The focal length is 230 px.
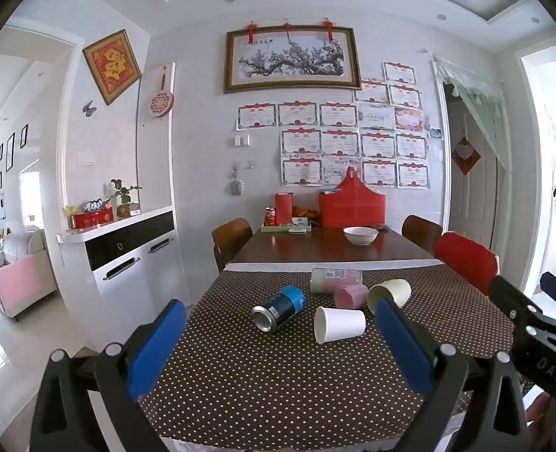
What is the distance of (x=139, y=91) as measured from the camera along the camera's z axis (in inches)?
56.91

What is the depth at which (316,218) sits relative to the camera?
1.45 meters

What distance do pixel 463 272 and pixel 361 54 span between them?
5.209ft

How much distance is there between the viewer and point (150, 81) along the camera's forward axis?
142.2 centimetres

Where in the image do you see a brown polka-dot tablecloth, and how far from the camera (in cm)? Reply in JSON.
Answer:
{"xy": [278, 378], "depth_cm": 31.8}

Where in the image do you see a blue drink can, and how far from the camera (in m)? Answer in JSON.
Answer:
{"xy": [279, 312], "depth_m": 0.437}

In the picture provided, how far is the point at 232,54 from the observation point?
1.36m

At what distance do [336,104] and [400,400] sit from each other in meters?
1.62

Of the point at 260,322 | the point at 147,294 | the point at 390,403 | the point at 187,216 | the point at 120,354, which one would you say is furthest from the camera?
the point at 187,216

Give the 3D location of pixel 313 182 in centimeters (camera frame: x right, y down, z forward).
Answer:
(24.3, -29.5, 153.3)

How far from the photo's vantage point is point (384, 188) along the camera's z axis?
149.2 centimetres

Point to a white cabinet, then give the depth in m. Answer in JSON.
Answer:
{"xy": [128, 254], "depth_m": 1.100}

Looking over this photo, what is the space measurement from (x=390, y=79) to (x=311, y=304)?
167.9 centimetres

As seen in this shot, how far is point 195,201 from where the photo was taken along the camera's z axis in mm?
1635

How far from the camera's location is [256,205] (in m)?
1.60

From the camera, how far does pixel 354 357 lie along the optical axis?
0.35 metres

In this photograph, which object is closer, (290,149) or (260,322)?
(260,322)

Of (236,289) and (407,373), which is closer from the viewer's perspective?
(407,373)

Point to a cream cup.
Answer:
(390, 293)

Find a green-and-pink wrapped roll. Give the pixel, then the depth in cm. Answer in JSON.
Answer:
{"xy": [336, 279], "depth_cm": 56.1}

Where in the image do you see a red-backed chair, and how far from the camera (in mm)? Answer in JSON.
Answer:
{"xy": [465, 260], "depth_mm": 700}

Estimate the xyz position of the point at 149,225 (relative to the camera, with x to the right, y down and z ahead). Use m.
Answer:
(-0.833, -0.011, 1.335)

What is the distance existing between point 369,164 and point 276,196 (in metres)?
0.69
